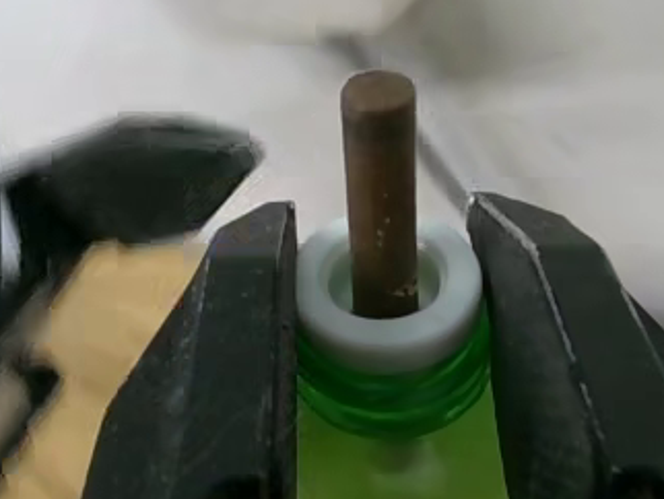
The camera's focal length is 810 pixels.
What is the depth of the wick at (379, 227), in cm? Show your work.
Actual span ≈ 2.6 cm
Opposite edges: (377, 71), (381, 316)
Apparent span = √((381 − 377)² + (316 − 71)²) = 245 px
Distance from the camera = focal length × actual span / apparent span = 810 × 2.6 / 245 = 8.6 cm
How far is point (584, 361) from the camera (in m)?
0.07
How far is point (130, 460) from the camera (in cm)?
6.2
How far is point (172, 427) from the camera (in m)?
0.06
